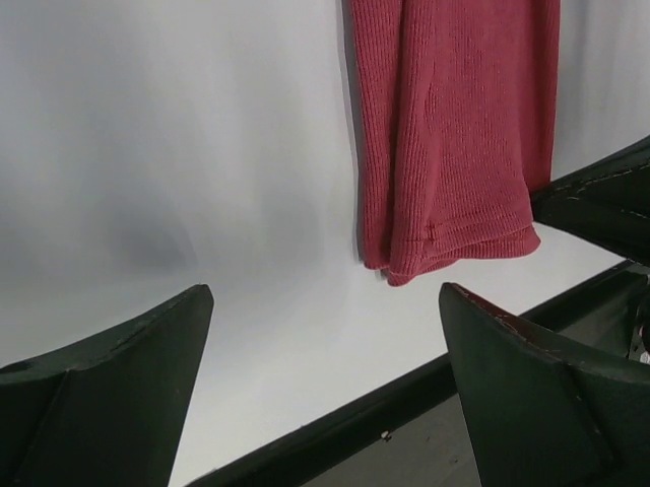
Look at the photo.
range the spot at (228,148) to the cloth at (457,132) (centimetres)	11.6
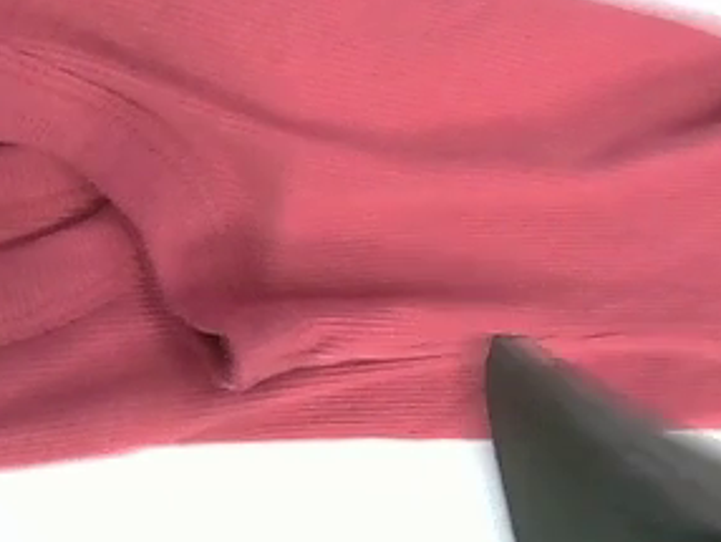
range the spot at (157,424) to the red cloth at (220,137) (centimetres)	6.8
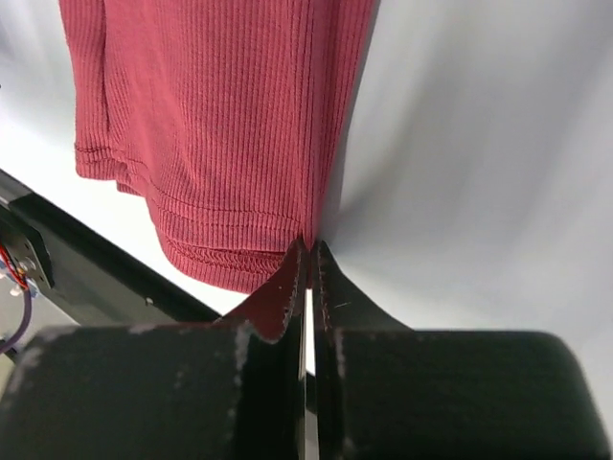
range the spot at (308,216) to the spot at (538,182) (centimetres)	7.2
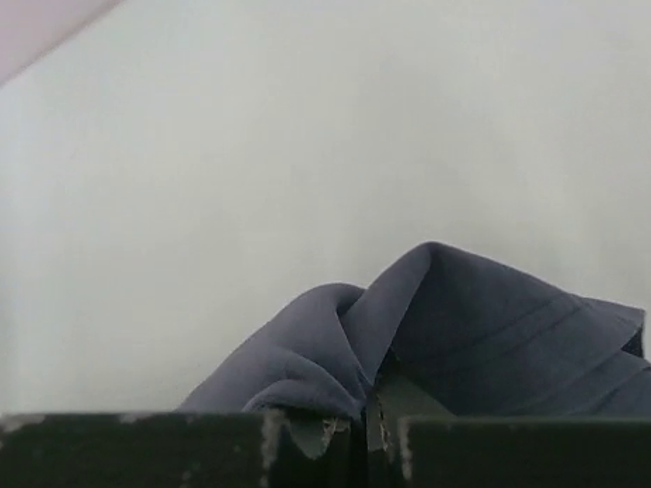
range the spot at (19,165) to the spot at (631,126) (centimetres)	58.3
